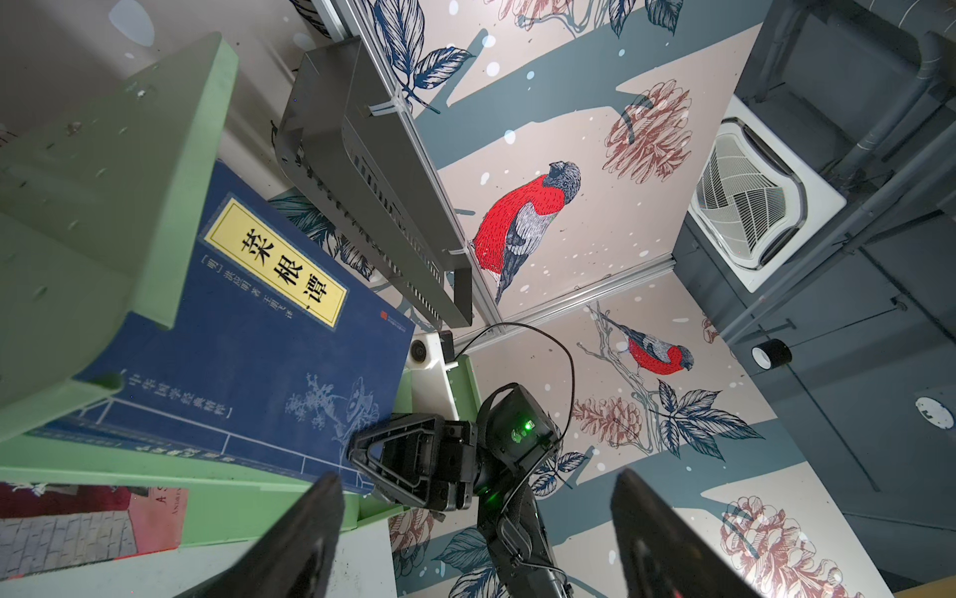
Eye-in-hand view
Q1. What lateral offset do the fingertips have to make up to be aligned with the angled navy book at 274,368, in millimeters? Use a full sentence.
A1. To line the gripper up with the angled navy book at 274,368, it needs to move 123 mm left.

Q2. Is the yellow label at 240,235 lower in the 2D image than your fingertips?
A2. No.

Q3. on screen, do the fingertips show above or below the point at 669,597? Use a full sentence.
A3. In the image, the fingertips are above the point at 669,597.

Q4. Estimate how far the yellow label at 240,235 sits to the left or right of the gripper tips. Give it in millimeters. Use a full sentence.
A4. To line the gripper up with the yellow label at 240,235, it needs to move 142 mm left.

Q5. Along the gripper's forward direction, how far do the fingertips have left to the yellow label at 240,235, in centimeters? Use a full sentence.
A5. The fingertips would draw even with the yellow label at 240,235 after a forward move of 13.3 cm.

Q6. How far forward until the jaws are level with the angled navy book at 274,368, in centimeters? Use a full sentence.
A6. The forward offset of the angled navy book at 274,368 from the gripper's fingertips along the gripper's axis is 10.1 cm.

